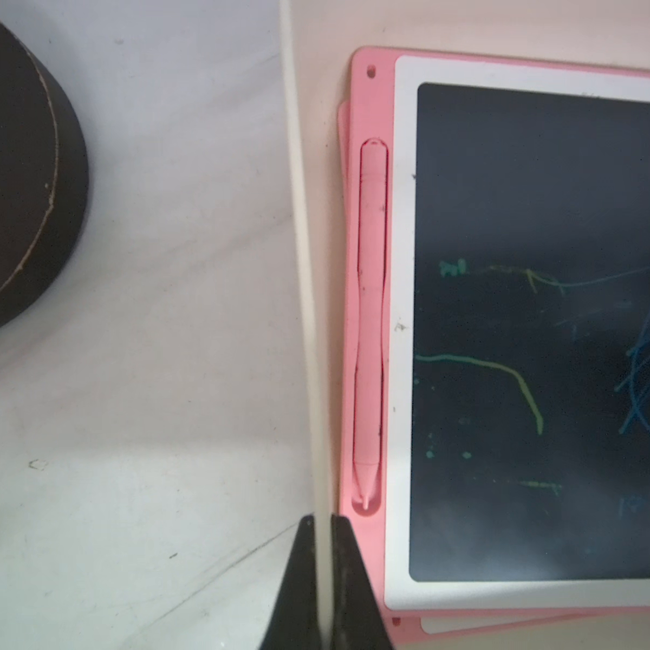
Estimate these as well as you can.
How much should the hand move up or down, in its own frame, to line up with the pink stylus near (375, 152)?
8.1 cm up.
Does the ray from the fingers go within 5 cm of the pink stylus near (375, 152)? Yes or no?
No.
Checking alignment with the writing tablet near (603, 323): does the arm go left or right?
Right.
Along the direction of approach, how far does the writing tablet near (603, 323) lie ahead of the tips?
About 5.2 cm.
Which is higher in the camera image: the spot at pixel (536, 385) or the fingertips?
The spot at pixel (536, 385).
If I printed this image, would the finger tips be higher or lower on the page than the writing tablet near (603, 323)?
Lower.
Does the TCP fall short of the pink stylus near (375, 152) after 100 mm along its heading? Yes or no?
No.
